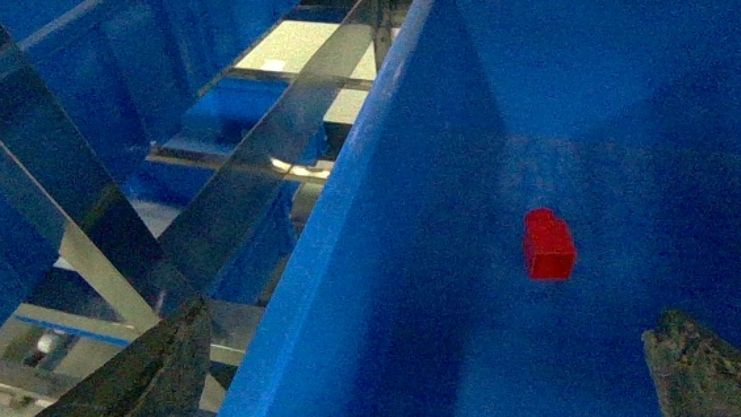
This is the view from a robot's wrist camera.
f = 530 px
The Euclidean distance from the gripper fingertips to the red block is 33 cm.
